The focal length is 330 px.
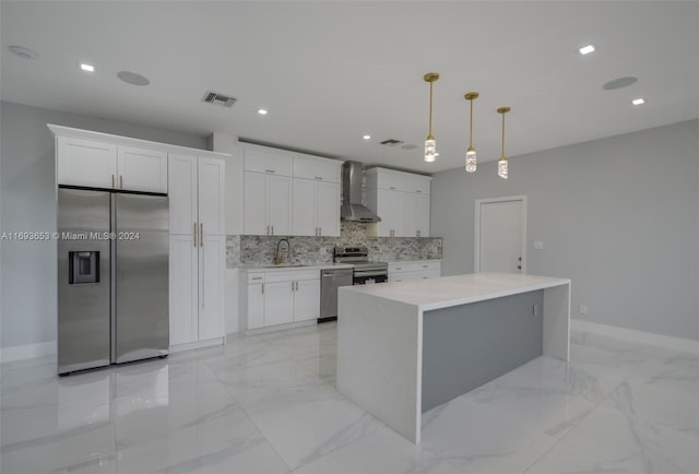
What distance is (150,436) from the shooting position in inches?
83.9

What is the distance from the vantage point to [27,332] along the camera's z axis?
3.46 m

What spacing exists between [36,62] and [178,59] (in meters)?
1.14

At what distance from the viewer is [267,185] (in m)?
4.69

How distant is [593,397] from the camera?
8.79 ft

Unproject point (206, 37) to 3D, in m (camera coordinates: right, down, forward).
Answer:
(-0.99, -1.38, 2.26)

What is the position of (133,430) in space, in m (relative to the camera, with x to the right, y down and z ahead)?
(-1.45, 1.30, 2.19)

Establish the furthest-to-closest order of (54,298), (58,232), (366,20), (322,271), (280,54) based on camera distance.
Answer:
1. (322,271)
2. (54,298)
3. (58,232)
4. (280,54)
5. (366,20)

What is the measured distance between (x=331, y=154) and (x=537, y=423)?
443 centimetres

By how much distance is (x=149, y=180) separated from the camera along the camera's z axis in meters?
3.51

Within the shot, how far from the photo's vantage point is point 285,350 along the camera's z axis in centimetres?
379

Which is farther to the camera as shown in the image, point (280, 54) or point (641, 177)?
point (641, 177)

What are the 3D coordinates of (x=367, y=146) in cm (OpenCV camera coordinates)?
(27, -136, 492)

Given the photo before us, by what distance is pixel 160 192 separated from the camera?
3.56 metres

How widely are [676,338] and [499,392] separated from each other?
9.10 ft

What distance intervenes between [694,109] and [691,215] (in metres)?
1.17

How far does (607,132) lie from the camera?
13.6 feet

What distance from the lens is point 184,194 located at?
3715 mm

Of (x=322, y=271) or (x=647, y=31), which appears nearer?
(x=647, y=31)

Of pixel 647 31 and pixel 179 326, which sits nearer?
pixel 647 31

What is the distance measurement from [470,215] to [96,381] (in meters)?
5.70

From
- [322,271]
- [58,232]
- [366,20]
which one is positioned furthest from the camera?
[322,271]

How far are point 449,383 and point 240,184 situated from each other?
3489 mm
